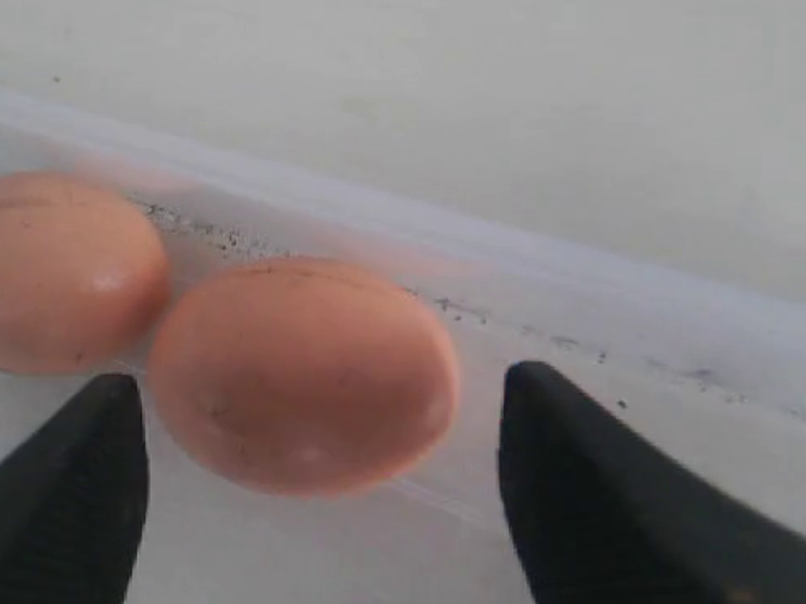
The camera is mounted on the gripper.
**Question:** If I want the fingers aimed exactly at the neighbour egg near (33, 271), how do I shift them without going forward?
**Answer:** Shift 2.1 inches left and 0.3 inches up.

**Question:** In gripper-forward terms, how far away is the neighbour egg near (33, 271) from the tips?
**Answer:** About 1.7 inches.

